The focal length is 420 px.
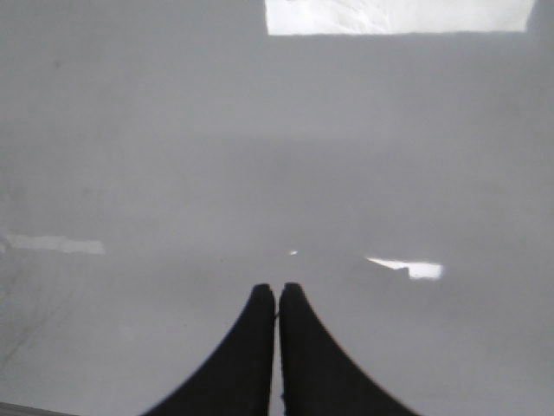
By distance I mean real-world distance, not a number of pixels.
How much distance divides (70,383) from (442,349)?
219 millimetres

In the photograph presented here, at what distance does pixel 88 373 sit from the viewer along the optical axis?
257mm

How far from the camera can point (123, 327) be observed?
0.26m

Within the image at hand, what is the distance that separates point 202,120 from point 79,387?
177 millimetres

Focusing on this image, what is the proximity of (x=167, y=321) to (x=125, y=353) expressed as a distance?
0.107 ft

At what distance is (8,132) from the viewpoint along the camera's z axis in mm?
269

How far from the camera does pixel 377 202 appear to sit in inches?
9.29

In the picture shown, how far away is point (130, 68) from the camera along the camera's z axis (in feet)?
0.85

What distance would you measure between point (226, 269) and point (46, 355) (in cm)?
12.5

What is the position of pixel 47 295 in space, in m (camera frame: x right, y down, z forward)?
(-0.143, 0.059, 0.263)

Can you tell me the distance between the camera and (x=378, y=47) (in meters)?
0.24

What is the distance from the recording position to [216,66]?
9.87 inches

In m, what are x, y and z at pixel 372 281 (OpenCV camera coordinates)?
(0.051, 0.046, 0.236)

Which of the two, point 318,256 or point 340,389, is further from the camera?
point 318,256

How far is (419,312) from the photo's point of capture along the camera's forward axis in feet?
0.76

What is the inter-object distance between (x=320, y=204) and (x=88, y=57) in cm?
16.8

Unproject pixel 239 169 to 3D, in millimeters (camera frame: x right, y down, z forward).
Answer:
(-24, -17, 248)

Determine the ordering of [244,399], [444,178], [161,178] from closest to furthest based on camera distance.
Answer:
[244,399] < [444,178] < [161,178]

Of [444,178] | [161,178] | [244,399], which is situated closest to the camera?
[244,399]

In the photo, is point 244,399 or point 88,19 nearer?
point 244,399

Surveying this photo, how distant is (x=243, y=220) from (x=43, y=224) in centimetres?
12.6

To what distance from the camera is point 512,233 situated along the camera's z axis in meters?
0.23

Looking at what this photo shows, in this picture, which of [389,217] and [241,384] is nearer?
[241,384]
